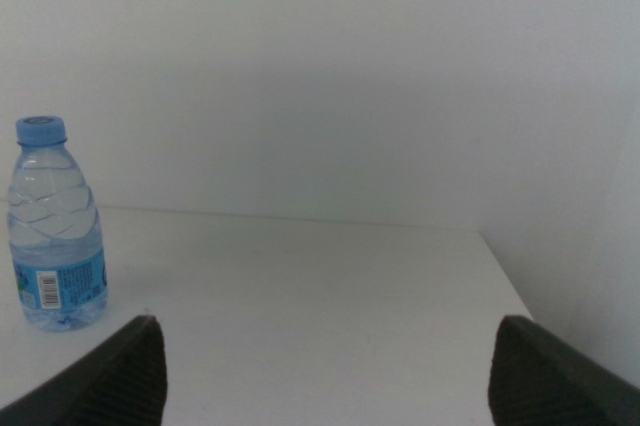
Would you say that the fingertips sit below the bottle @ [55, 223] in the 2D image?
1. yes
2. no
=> 1
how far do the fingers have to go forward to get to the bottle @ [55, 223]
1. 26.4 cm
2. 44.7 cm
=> 1
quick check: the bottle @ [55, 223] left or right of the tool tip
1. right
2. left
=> 2
